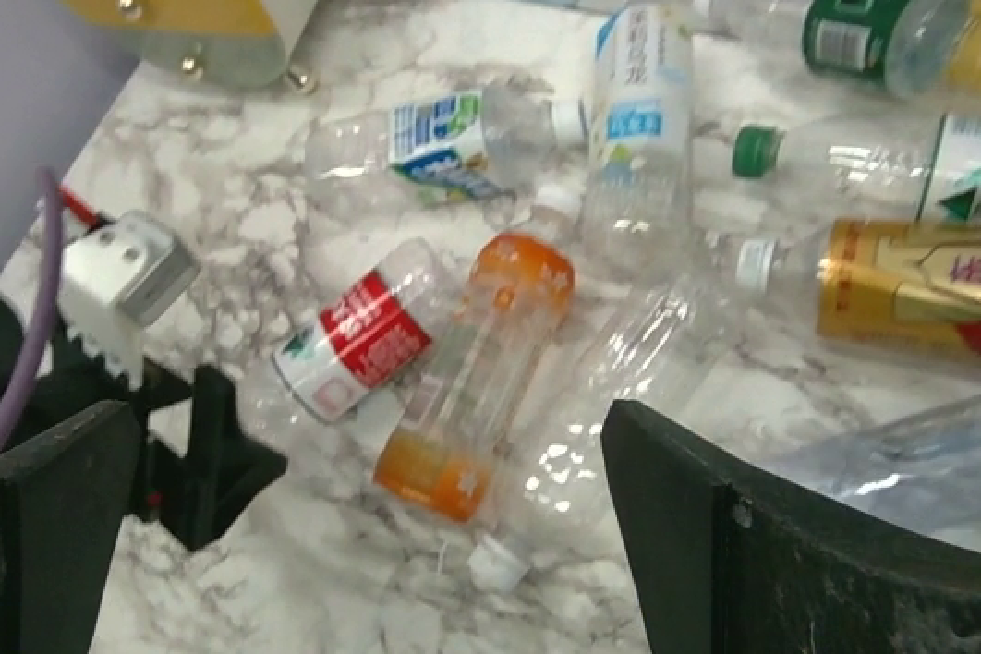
Query: In image terms, is the needed movement of the orange-labelled bottle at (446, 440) to the left or to the right to align it with the gripper?
Result: left
Query: Would a 40 cm advance along the gripper axis move the fingertips beyond the level of the red label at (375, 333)? Yes or no?
Result: yes
Query: In this photo, which way must the red label travel vertically to reach the orange-labelled bottle: up or down?
Result: down
